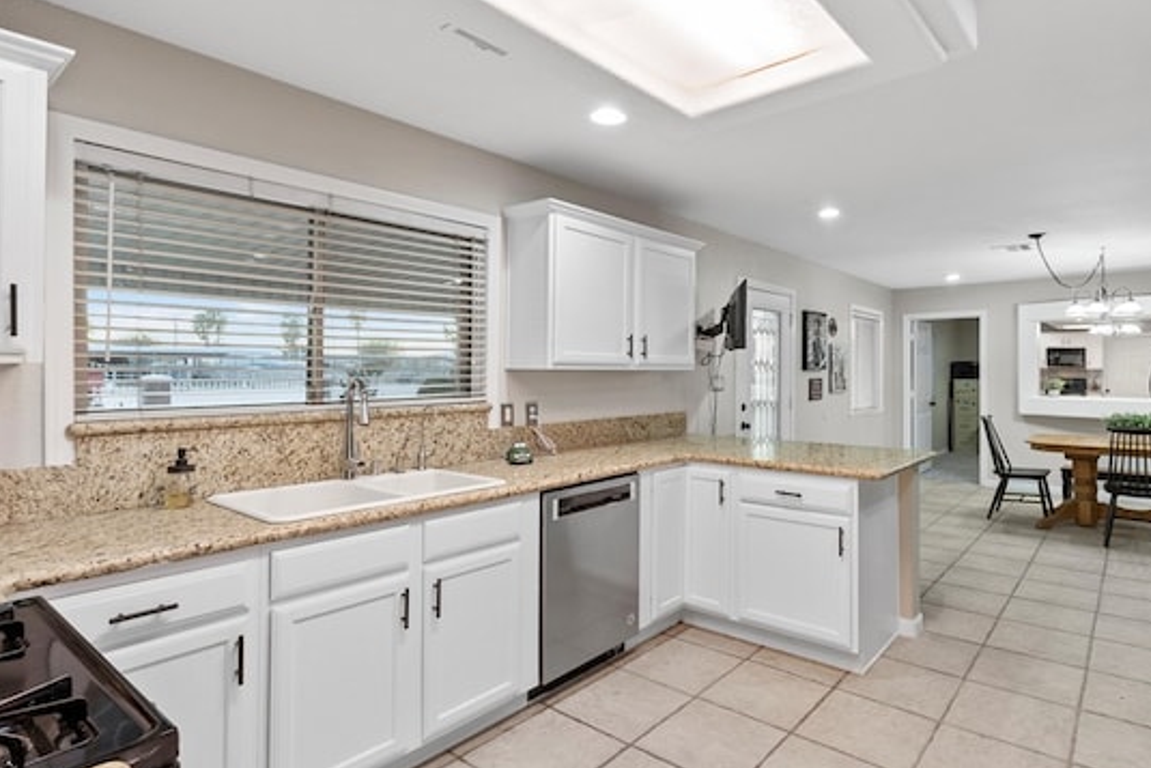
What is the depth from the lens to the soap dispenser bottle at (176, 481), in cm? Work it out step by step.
Edge pixels: (179, 447), (178, 508)
Real span across the line of sight ≈ 19.4 cm
Span in the image = √((179 − 178)² + (508 − 447)²) = 61 px
Focal length ≈ 660 px
Distance = focal length × real span / span in the image = 660 × 19.4 / 61 = 209.9 cm
